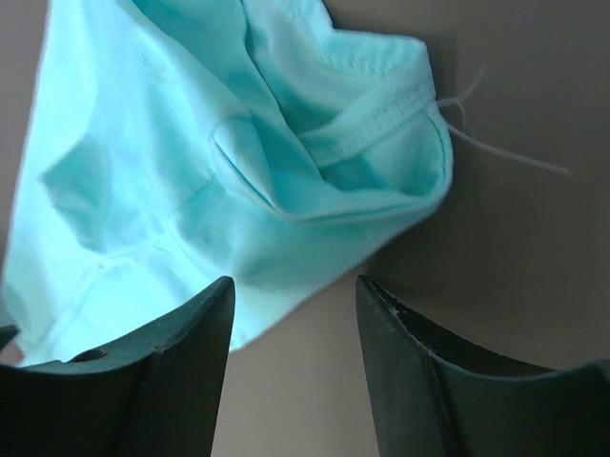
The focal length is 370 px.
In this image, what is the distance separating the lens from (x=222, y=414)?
0.240 m

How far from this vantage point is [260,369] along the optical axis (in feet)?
0.666

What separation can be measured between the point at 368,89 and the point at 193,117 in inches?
2.39

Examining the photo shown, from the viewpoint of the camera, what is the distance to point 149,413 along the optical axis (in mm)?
64

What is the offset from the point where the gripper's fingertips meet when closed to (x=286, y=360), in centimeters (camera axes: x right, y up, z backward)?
(-0.6, -4.5, -3.9)

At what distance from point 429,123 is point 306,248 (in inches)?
2.40

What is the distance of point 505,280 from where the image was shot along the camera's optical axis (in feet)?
0.382

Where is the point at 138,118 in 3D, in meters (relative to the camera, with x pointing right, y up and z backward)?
(-0.071, 0.048, -0.158)

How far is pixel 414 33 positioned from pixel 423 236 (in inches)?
2.56

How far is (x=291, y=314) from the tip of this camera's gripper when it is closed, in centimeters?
3.5

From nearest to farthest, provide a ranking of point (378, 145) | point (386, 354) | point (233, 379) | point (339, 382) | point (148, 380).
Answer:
point (148, 380)
point (386, 354)
point (378, 145)
point (339, 382)
point (233, 379)

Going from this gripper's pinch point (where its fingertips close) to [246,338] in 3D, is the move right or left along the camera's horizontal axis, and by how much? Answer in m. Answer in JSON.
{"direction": "left", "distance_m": 0.026}

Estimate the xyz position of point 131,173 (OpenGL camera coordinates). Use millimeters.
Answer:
(-100, 33, -214)

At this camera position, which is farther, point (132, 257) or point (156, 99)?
point (132, 257)

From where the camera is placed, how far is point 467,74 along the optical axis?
109 millimetres

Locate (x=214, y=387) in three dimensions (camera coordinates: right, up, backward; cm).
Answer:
(-2.7, -4.7, -11.1)

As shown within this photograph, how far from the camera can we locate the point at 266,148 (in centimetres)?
13.9

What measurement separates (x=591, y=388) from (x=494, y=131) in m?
0.090

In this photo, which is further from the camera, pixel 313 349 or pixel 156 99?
pixel 313 349

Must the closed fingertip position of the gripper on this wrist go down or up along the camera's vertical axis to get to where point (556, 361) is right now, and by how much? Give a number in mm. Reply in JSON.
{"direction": "down", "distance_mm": 20}

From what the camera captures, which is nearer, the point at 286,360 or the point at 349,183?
the point at 349,183

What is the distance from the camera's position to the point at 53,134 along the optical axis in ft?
0.880

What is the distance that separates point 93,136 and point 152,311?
0.380 ft

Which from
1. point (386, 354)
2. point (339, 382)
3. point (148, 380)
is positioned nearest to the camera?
point (148, 380)

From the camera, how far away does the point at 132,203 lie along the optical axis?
0.717ft

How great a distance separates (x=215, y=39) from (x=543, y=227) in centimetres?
14.2

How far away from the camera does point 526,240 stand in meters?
0.110
